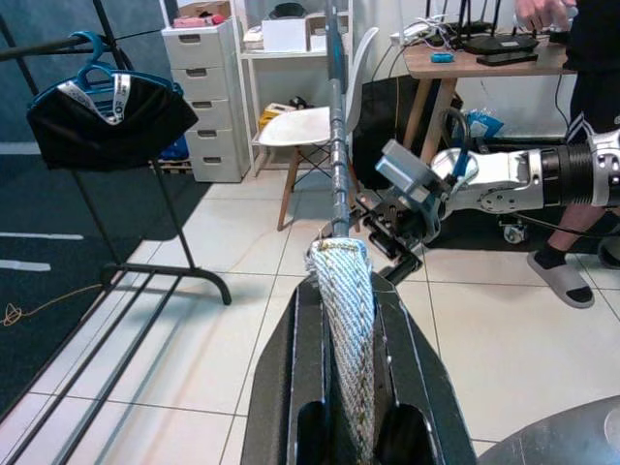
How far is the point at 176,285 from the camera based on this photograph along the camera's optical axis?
1296 mm

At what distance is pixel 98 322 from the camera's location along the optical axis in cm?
130.0

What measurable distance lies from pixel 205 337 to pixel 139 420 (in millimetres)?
289

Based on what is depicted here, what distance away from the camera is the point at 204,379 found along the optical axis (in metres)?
1.09

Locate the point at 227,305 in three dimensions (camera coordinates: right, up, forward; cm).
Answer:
(-29.1, -25.8, 132.5)

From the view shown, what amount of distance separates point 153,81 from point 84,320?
0.84 meters

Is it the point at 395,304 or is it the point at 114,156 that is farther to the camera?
the point at 114,156

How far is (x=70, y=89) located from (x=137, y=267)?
2.060 feet

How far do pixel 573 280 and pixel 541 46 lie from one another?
0.75 metres

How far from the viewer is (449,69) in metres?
1.06

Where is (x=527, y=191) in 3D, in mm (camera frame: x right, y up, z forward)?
(201, 36, 364)

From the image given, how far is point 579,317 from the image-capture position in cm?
120.4

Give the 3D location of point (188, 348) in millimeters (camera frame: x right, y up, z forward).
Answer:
(-379, -361, 1186)

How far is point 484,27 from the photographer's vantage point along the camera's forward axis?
126.4cm

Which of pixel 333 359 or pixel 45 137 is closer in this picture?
pixel 333 359

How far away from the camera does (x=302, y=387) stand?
0.07 m

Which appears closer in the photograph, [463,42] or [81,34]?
[81,34]

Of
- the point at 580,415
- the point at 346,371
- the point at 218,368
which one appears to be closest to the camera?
the point at 346,371

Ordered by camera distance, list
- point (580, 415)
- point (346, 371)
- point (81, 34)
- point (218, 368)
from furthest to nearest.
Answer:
point (218, 368) > point (81, 34) > point (580, 415) > point (346, 371)

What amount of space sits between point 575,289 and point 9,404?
5.670 feet

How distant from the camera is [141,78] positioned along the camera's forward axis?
911mm

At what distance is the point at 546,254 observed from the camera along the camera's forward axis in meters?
1.37

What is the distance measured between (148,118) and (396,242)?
30.86 inches
